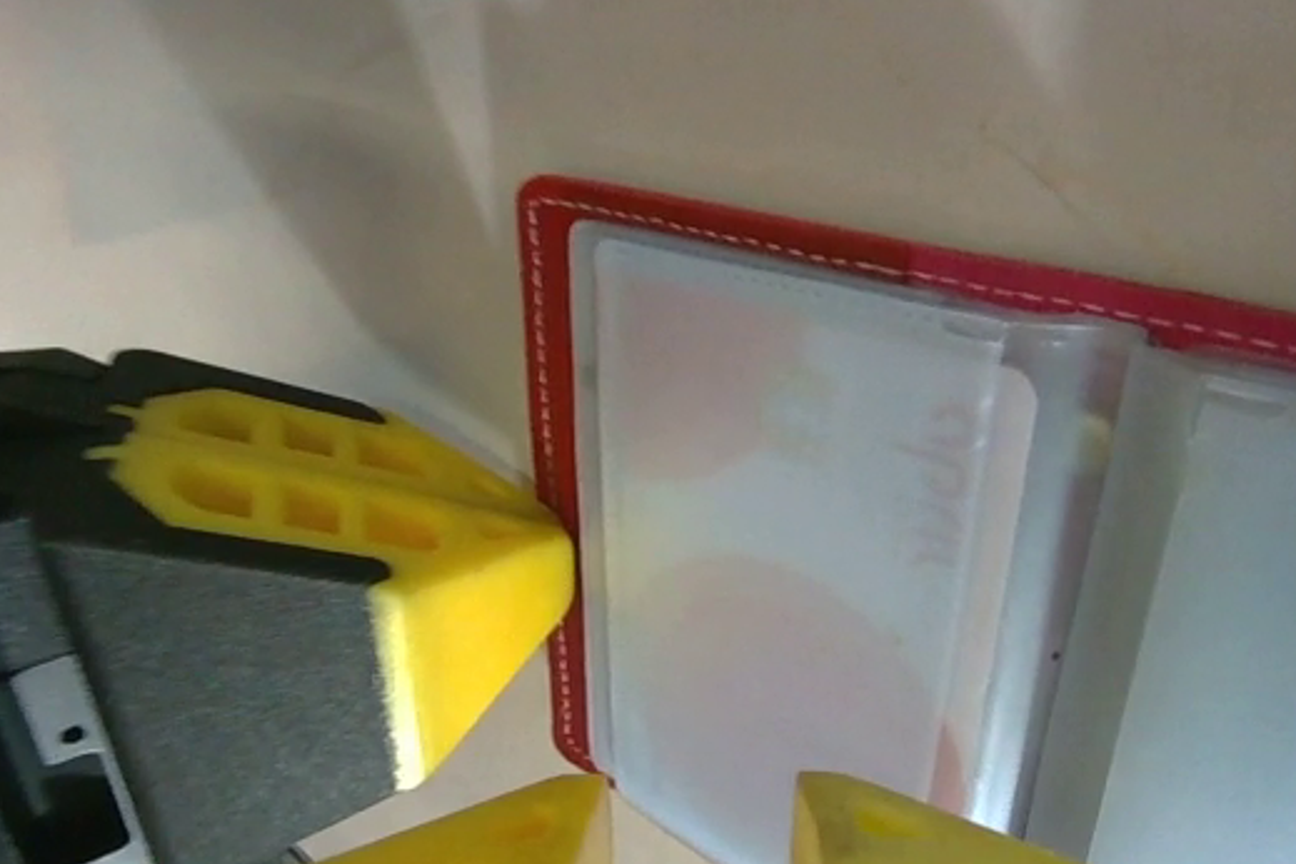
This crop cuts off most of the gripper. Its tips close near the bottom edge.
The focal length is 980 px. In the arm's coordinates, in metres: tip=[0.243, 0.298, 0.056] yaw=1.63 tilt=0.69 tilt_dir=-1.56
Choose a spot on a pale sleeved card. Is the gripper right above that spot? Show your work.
Pale sleeved card: at (770, 500)
Where the gripper would land: (878, 665)
Offset right in the picture ~ -0.017 m
Offset up in the picture ~ 0.016 m
Picture right, in the arm's axes = (cos(yaw), sin(yaw)) = (cos(1.63), sin(1.63)) = (-0.059, 0.998)
Picture up, in the arm's axes = (-sin(yaw), cos(yaw)) = (-0.998, -0.059)
Move = offset right * picture right + offset up * picture up = -0.017 * (-0.059, 0.998) + 0.016 * (-0.998, -0.059) = (-0.015, -0.018) m
Goal = tip + move = (0.243, 0.298) + (-0.015, -0.018) = (0.228, 0.280) m
Distance to move = sqrt((-0.015)**2 + (-0.018)**2) = 0.023 m
Lined up (within 0.02 m)? 0.023 >= 0.02, so no
